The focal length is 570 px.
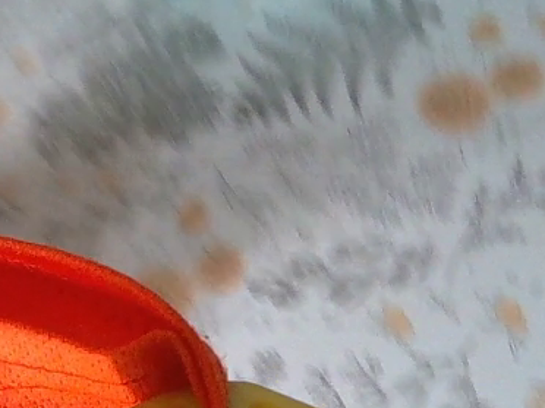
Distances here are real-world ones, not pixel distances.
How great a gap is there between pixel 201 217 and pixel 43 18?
0.716 ft

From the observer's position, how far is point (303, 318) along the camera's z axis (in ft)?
1.08

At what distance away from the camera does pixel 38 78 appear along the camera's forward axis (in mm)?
410

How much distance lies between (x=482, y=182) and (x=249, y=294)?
150 mm

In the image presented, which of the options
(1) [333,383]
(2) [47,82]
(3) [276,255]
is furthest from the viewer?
(2) [47,82]

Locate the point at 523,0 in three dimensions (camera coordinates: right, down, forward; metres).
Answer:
(0.161, -0.132, 0.385)

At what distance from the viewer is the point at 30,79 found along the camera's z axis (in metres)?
0.41

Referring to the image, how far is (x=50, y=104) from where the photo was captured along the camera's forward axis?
0.40 metres

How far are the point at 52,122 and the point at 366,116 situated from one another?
218 millimetres

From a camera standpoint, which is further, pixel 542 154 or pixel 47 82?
pixel 47 82

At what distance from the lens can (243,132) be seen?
374 millimetres

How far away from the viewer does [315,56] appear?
388 mm

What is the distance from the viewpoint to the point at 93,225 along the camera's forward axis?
0.36m

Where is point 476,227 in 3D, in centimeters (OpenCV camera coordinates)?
(11.4, 1.3, 33.6)

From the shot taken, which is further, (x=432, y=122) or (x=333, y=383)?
(x=432, y=122)

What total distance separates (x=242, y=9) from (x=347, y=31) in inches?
3.06

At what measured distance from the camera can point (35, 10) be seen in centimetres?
43.3

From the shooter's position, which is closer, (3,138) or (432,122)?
(432,122)

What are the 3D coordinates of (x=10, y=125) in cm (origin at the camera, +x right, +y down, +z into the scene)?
(-19.1, -5.8, 39.8)

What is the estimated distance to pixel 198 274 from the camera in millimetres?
344

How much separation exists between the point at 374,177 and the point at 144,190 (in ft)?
0.48

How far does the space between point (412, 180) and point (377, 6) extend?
0.426ft

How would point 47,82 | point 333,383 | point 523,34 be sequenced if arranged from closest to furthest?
point 333,383
point 523,34
point 47,82
